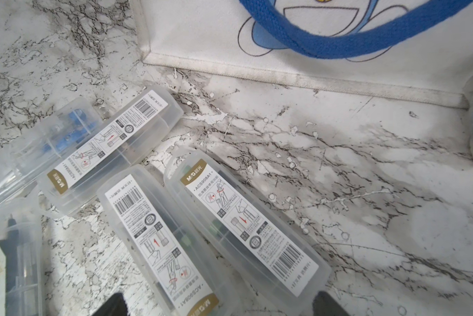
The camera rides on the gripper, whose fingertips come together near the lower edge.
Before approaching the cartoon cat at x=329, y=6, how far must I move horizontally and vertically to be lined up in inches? Move 2.9 inches right and 4.5 inches up.
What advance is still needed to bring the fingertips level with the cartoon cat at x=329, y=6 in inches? Still 5.1 inches.
